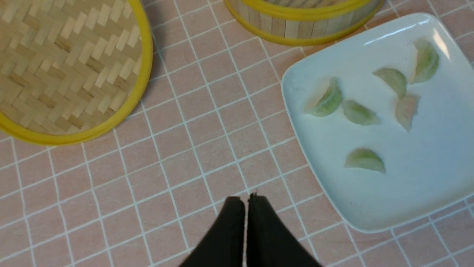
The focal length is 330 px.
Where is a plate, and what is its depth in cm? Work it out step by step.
Pixel: (379, 200)
Edges: (356, 35), (430, 212)
Size in the image = sqrt((430 - 356)**2 + (212 - 35)**2) = 192 px
Actual size ~ 24.1 cm
Distance = focal length * actual size / size in the image = 330 * 24.1 / 192 = 41.4 cm
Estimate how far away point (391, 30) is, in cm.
45.3
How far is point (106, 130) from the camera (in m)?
0.463
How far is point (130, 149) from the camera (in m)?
0.459
